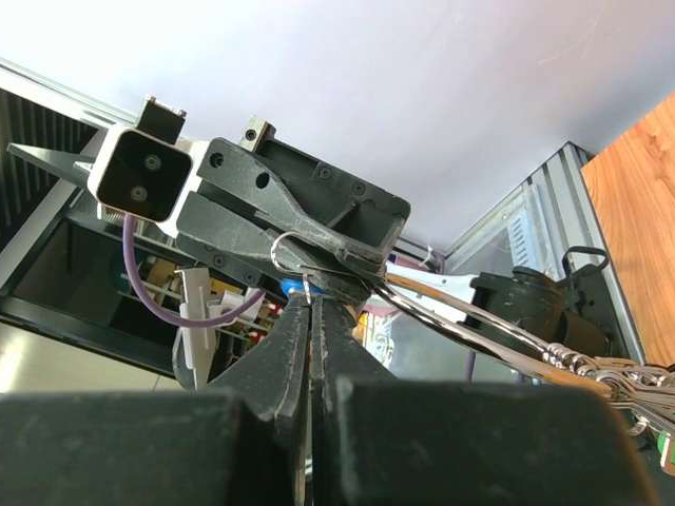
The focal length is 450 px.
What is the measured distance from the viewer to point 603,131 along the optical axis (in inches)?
24.66

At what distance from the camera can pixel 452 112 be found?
0.634m

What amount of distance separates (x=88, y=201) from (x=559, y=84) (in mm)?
4369

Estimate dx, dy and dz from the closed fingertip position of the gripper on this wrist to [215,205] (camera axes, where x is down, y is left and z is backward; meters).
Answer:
(-0.040, 0.043, -0.061)

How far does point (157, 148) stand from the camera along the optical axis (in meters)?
0.231

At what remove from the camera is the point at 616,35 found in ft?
1.740

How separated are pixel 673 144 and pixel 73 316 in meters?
4.273

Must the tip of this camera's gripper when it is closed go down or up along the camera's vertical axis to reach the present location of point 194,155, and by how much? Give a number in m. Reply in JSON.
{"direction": "up", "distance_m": 0.071}

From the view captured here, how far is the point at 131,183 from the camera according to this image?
0.229 metres

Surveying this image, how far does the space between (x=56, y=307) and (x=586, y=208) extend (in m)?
4.348

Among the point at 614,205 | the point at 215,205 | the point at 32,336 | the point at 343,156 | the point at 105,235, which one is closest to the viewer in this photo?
the point at 215,205

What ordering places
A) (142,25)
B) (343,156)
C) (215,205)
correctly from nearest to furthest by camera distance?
(215,205)
(142,25)
(343,156)

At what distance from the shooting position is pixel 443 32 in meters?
0.552

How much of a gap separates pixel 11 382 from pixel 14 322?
0.491 meters

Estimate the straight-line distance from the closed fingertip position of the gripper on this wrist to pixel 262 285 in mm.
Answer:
82

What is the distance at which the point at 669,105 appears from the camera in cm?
51.2

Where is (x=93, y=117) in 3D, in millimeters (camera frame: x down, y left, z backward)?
(-214, 385, -687)

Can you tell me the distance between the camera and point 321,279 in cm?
14.4

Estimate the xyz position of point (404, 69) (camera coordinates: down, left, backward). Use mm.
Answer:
(-242, -87, -597)

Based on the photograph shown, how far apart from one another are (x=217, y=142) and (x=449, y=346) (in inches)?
23.13

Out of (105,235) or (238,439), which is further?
(105,235)

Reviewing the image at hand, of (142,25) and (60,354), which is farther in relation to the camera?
(60,354)

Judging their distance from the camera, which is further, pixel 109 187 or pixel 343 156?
pixel 343 156

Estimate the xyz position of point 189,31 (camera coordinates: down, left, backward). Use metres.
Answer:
(-0.297, 0.198, -0.590)

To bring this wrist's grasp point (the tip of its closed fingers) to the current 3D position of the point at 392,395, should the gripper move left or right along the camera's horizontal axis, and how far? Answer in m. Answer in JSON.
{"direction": "right", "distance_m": 0.019}

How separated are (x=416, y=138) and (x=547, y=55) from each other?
0.643 feet

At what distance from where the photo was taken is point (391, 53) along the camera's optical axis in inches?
22.92
